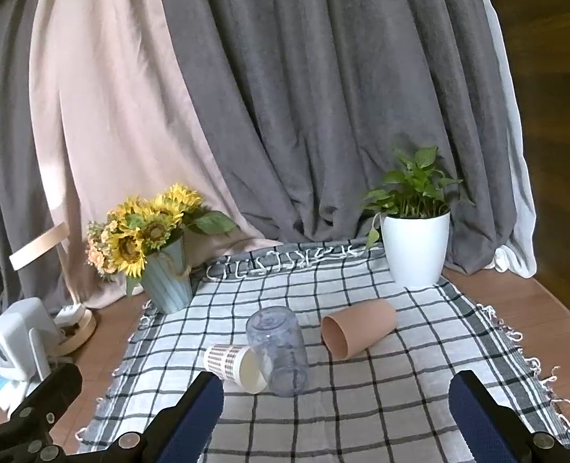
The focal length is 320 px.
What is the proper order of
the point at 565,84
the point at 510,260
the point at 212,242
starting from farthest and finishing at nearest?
1. the point at 212,242
2. the point at 510,260
3. the point at 565,84

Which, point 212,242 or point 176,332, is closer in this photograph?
point 176,332

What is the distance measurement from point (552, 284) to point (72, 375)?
28.76 inches

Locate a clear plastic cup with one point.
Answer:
(280, 350)

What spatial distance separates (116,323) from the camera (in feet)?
2.372

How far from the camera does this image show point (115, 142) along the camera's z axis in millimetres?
690

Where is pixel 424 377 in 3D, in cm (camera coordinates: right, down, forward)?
(19.0, 20.0, 37.4)

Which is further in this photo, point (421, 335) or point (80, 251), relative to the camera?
point (80, 251)

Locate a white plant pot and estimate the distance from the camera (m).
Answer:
(416, 249), 0.554 m

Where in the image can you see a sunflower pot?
(169,280)

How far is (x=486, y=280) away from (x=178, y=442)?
67.5cm

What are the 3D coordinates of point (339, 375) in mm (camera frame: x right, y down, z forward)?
(76, 208, 420)

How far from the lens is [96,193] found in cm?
71.7

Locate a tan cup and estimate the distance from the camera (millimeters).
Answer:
[357, 330], 430 millimeters

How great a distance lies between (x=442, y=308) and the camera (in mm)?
508

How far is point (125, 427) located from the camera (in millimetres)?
389

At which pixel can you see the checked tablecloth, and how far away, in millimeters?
(331, 455), 297 millimeters

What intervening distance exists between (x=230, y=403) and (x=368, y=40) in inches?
28.59

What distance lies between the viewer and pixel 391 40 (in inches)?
21.00

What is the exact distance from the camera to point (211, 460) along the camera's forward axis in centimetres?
31.8

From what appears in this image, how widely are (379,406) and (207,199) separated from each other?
599 mm

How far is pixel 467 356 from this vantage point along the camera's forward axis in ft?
1.264

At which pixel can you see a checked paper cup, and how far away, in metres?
(235, 366), 0.406 metres
